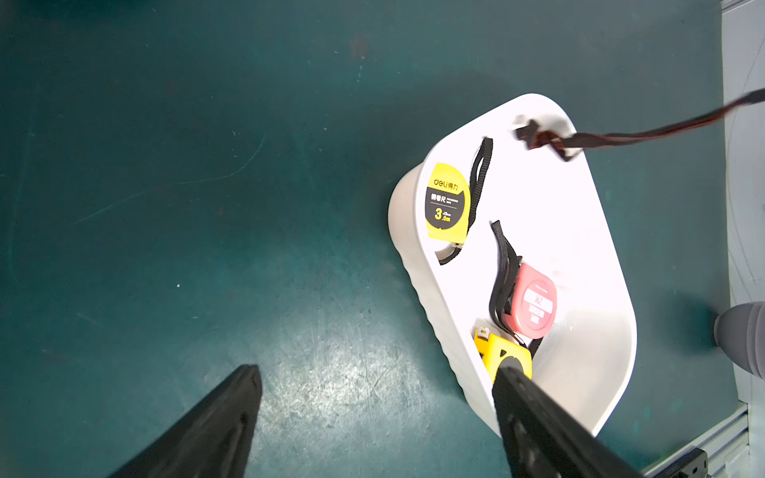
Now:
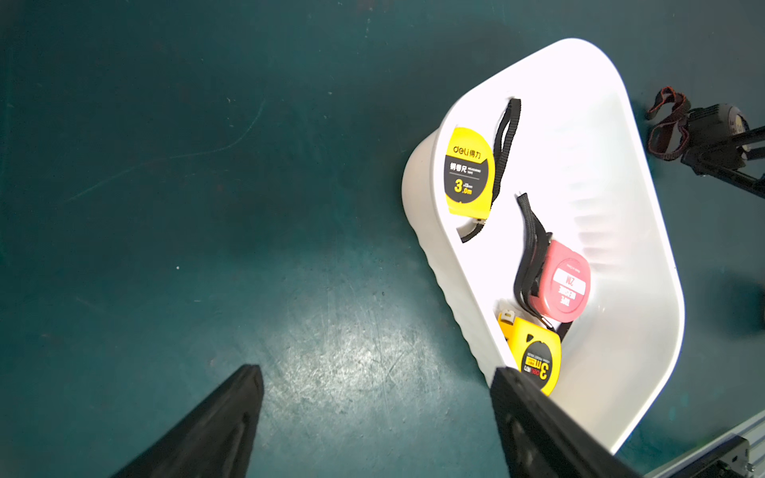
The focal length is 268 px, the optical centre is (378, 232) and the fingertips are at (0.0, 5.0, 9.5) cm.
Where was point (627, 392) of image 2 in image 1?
[590, 403]
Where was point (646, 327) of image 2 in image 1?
[606, 343]
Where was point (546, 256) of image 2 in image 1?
[517, 278]
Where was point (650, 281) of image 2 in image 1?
[607, 301]
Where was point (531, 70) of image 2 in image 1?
[502, 117]
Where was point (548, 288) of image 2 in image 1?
[519, 307]
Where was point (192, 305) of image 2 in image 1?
[189, 321]
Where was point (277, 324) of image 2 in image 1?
[269, 340]
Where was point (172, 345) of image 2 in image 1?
[167, 360]
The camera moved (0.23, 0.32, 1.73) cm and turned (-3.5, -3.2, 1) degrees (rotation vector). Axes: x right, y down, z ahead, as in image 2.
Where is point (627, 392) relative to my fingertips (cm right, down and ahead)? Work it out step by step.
In image 1: (590, 403)
Lens distortion: small
Without the rotation = (590, 403) rotated by (3.5, 3.2, -1) degrees = (610, 384)
Disparity in x = 610 - 627 = -17 px
Pixels from centre = 610 - 378 = 232 px
Depth = (focal length * move right - pixels from centre * move ahead) / disparity = (268 * 0.23 - 232 * 1.73) / (-17) = (61.64 - 401.36) / (-17) = -339.72 / (-17) = 20.0 cm
Right of the camera ≈ 18.7 cm
Down from the camera ≈ 11.3 cm
From the fingertips = (right, down, depth) - fingertips = (18.7, 11.3, 20.0) - (0.0, 5.0, 9.5) = (18.7, 6.3, 10.5) cm
Between the fingers? no
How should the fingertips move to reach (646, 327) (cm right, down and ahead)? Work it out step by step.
In image 1: (606, 343)
Lens distortion: small
Without the rotation = (606, 343) rotated by (3.5, 3.2, -1) degrees = (629, 325)
Disparity in x = 629 - 646 = -17 px
Pixels from centre = 629 - 378 = 251 px
Depth = (focal length * move right - pixels from centre * move ahead) / disparity = (268 * 0.23 - 251 * 1.73) / (-17) = (61.64 - 434.23) / (-17) = -372.59 / (-17) = 21.9 cm
Right of the camera ≈ 21.9 cm
Down from the camera ≈ 7.3 cm
From the fingertips = (right, down, depth) - fingertips = (21.9, 7.3, 21.9) - (0.0, 5.0, 9.5) = (21.9, 2.3, 12.4) cm
Between the fingers? no
